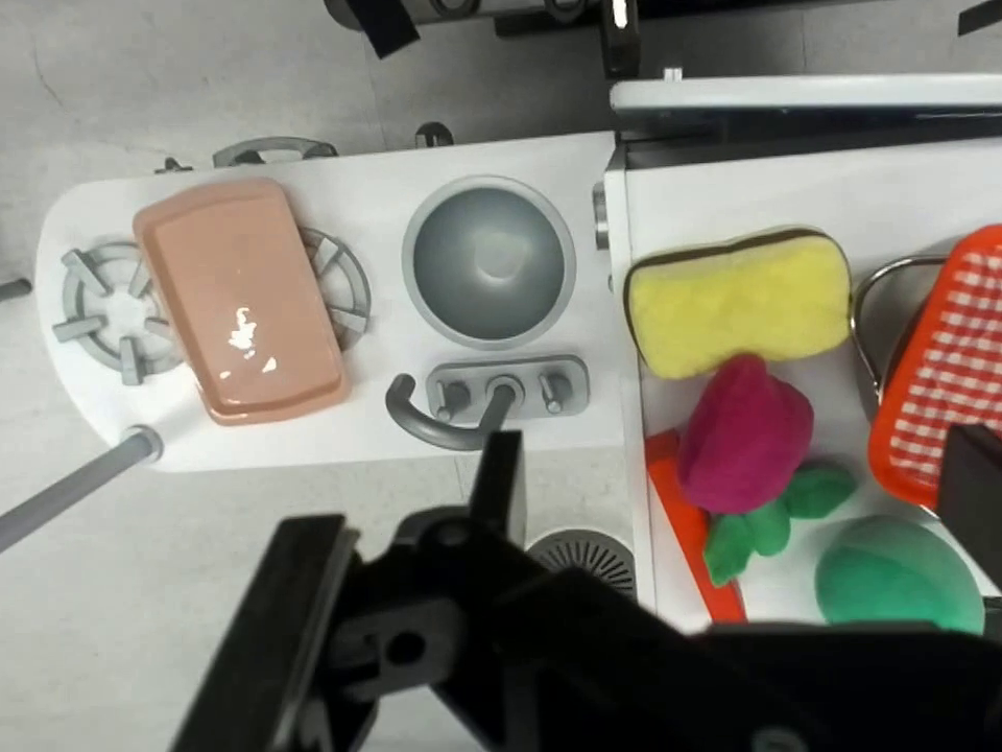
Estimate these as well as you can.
Prompt: If the image were flipped left-to-right, on which side of the magenta plush would the green ball be, right or left?
Response: left

Prompt: If you swept your eyes up from the bottom edge of the picture, which of the green ball or the magenta plush would you come to first?
Response: the green ball

Prompt: The arm must reach the layered block at <739, 304>, starting from the green ball; which direction across the image is that, right or left?
Response: left

Prompt: As a diptych made by cutting this image in two, which panel omits the magenta plush, right or left?
Response: left

Prompt: Tearing strips off a print of this image starting at its bottom, which of the green ball or the layered block at <739, 304> is torn away first?
Response: the green ball

